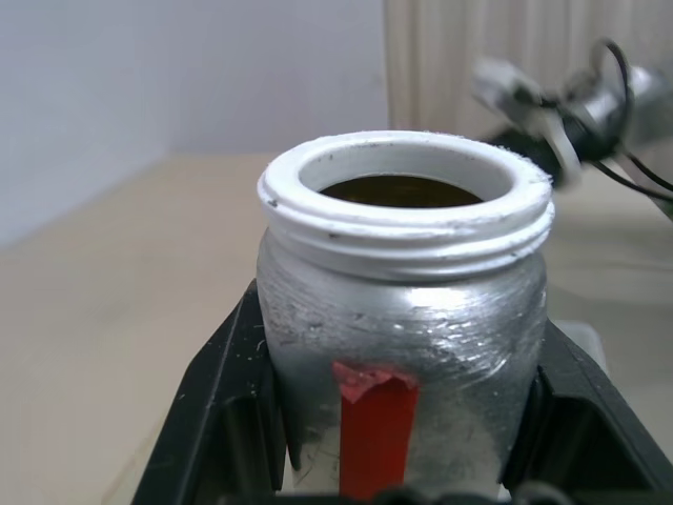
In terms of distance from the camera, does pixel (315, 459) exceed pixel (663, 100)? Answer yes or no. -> no
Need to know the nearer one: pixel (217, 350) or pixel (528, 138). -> pixel (217, 350)
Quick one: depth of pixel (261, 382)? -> 61 millimeters
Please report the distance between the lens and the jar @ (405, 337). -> 54 millimeters
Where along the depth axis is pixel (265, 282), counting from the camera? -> 62 millimeters
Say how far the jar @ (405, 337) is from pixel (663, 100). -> 346 millimeters
